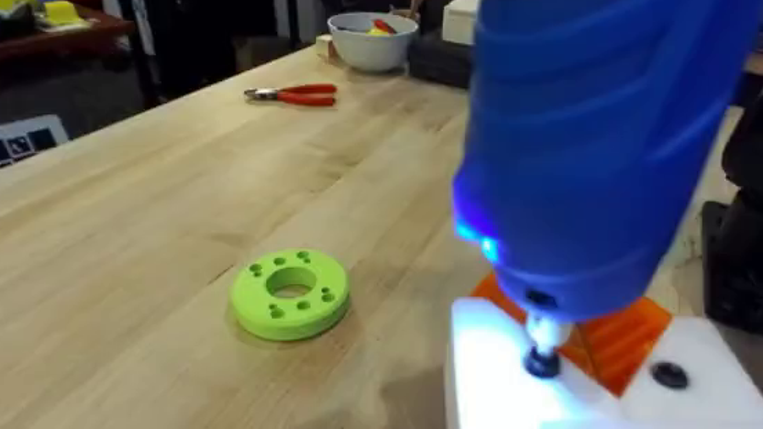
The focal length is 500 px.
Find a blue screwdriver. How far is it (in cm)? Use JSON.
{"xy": [596, 140], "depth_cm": 9.7}
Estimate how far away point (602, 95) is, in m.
0.093
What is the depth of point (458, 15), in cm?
80.8
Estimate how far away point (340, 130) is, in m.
0.665
